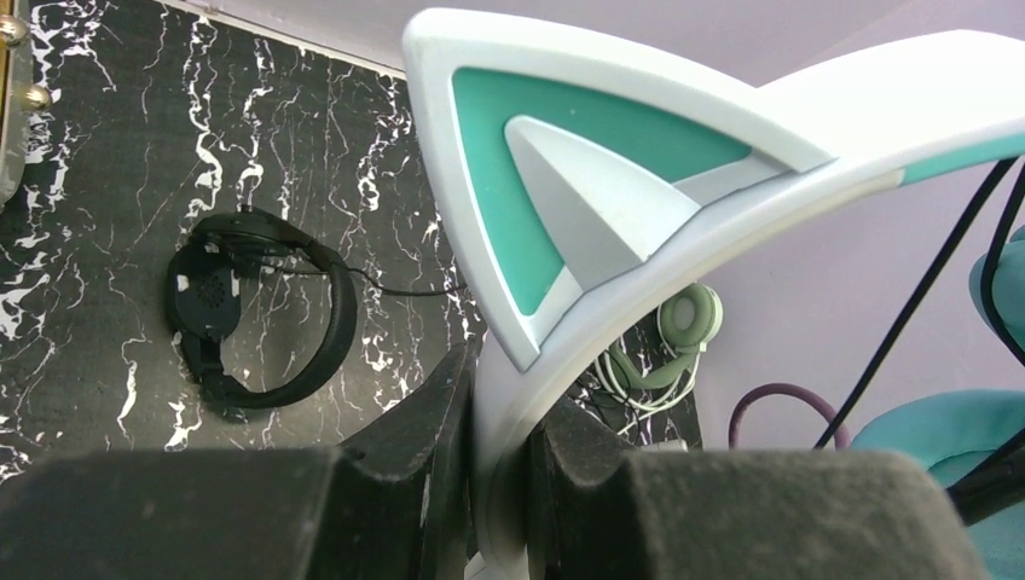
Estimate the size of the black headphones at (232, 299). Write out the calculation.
Physical size ≈ 17.3 cm
Edge pixels: (170, 262), (341, 364)
Size in the image = √((341 - 170)² + (364 - 262)²) = 199 px
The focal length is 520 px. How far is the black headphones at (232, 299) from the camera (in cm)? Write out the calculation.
Depth = focal length × physical size / size in the image = 520 × 17.3 / 199 = 45.2 cm
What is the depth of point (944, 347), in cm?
60.5
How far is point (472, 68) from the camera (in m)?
0.069
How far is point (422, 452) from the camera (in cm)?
7.7
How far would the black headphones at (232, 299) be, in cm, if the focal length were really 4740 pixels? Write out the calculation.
Depth = focal length × physical size / size in the image = 4740 × 17.3 / 199 = 412.1 cm
